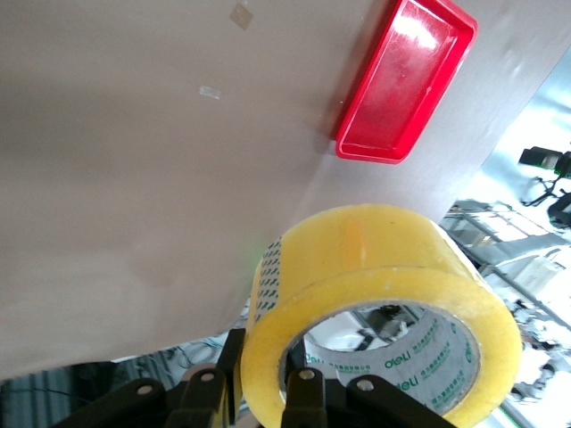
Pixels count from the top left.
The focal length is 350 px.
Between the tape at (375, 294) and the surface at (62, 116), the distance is 19 inches.
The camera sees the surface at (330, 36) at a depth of 23 inches.
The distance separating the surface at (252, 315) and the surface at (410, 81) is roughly 30 inches.
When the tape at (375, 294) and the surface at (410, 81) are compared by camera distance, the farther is the surface at (410, 81).
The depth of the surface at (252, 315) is 5 inches.
